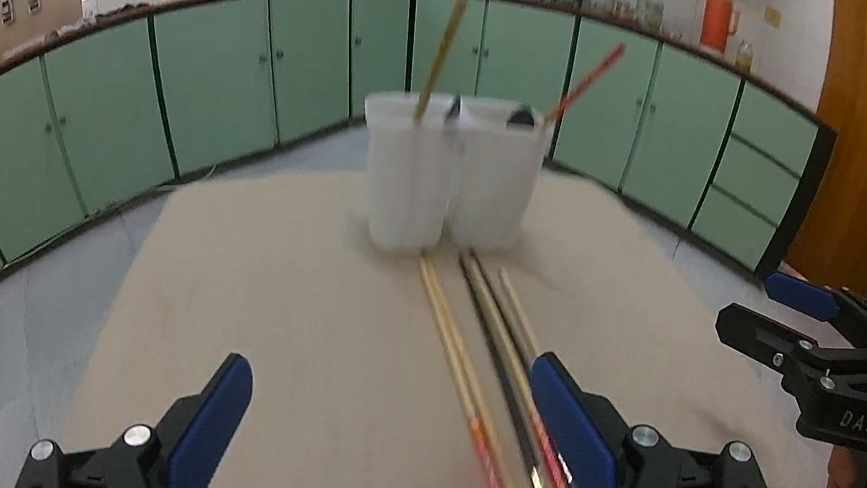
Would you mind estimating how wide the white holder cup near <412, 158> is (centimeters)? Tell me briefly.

Roughly 6.7 cm.

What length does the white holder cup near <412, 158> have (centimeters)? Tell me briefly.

Probably 14.1 cm.

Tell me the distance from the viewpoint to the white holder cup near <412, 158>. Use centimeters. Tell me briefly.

27.5 cm from the camera.

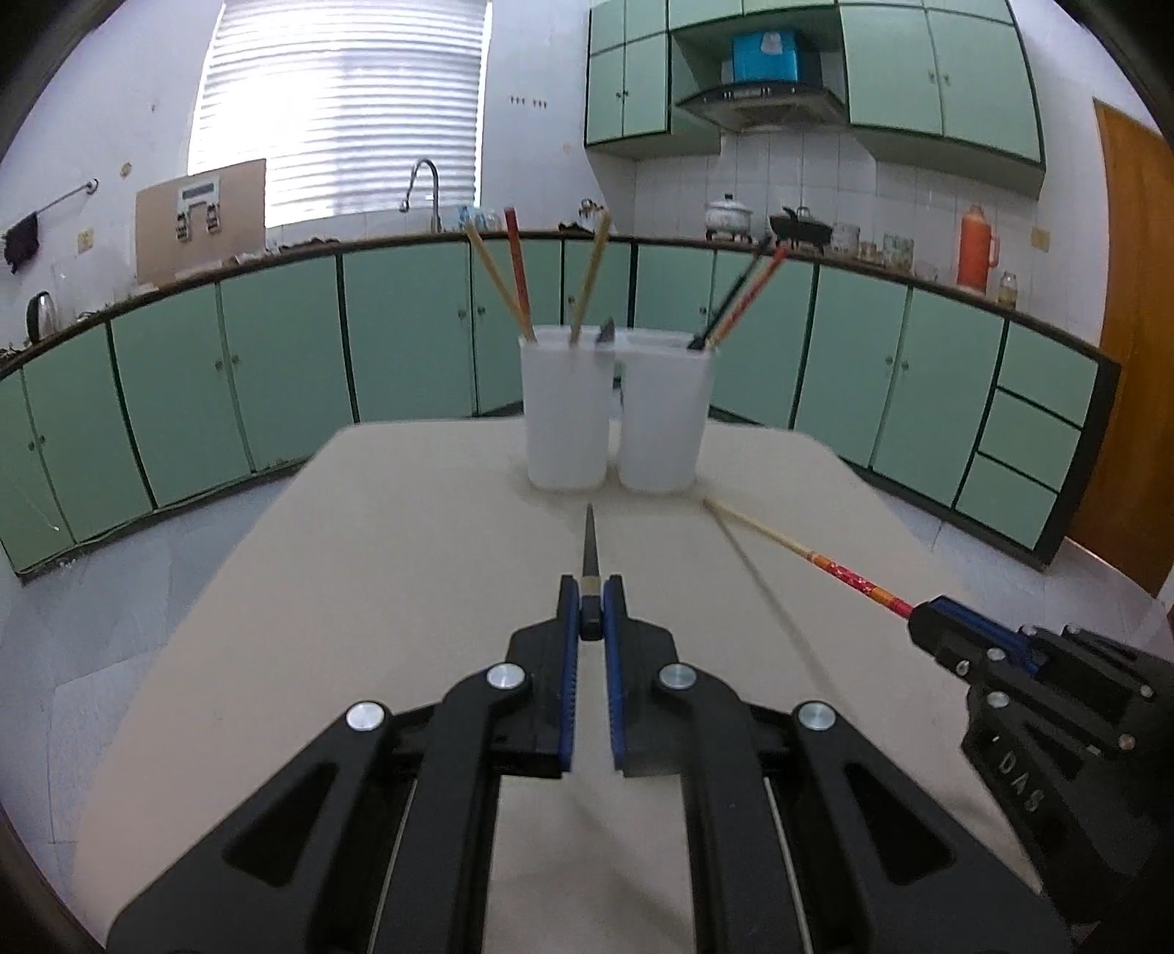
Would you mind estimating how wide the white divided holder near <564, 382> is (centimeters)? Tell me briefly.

Roughly 6.5 cm.

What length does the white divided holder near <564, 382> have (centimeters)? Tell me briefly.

Probably 13.8 cm.

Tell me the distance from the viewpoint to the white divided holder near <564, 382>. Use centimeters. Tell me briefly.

32.2 cm from the camera.

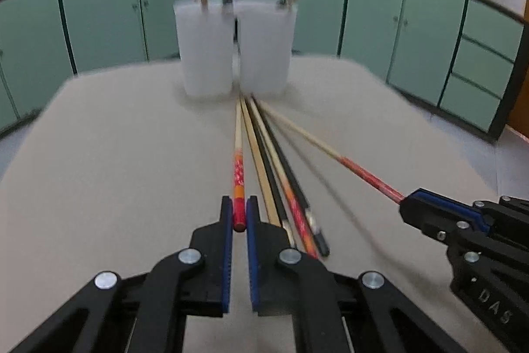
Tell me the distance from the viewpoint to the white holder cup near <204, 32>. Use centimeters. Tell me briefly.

29.6 cm from the camera.

